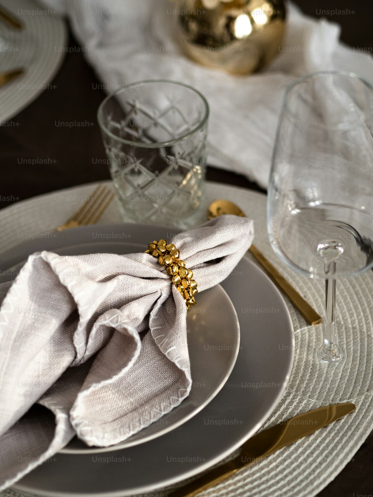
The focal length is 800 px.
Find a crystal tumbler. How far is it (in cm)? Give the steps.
Position in the image: (156, 149)
Opposite edges: (149, 81), (164, 224)
Size in the image = sqrt((164 - 149)^2 + (224 - 81)^2) = 144 px
Physical size ≈ 11.3 cm
Distance from the camera = focal length * physical size / size in the image = 800 * 11.3 / 144 = 62.8 cm
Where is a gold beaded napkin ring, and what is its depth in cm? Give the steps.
Position in the image: (175, 269)
Opposite edges: (156, 240), (195, 303)
Size in the image = sqrt((195 - 156)^2 + (303 - 240)^2) = 74 px
Physical size ≈ 4.7 cm
Distance from the camera = focal length * physical size / size in the image = 800 * 4.7 / 74 = 50.8 cm
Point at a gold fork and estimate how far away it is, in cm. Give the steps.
Position in the image: (90, 208)
Opposite edges: (56, 230), (111, 191)
Size in the image = sqrt((111 - 56)^2 + (230 - 191)^2) = 67 px
Physical size ≈ 5.4 cm
Distance from the camera = focal length * physical size / size in the image = 800 * 5.4 / 67 = 64.5 cm
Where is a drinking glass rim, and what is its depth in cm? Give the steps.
Position in the image: (157, 143)
Opposite edges: (97, 119), (209, 112)
Size in the image = sqrt((209 - 97)^2 + (119 - 112)^2) = 112 px
Physical size ≈ 8.3 cm
Distance from the camera = focal length * physical size / size in the image = 800 * 8.3 / 112 = 59.3 cm
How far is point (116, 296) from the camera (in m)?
0.490
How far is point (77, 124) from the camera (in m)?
0.803
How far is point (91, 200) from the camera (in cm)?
64.7
